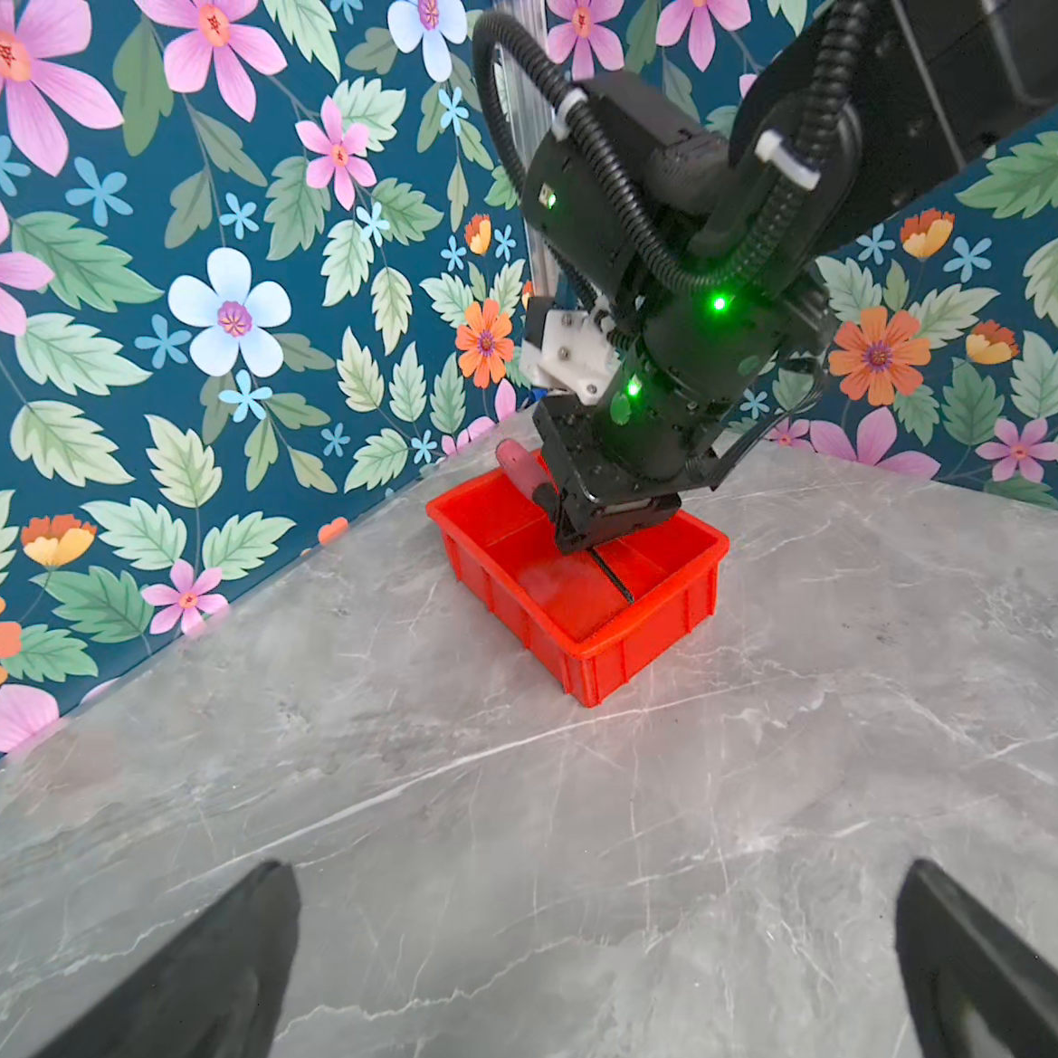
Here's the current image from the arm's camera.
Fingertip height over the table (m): 0.21
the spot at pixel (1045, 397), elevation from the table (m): 0.05
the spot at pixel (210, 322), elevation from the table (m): 0.18
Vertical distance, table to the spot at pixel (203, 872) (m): 0.00
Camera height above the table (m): 0.31
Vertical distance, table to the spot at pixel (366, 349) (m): 0.12
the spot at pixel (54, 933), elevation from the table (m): 0.00
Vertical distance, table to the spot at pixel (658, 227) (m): 0.25
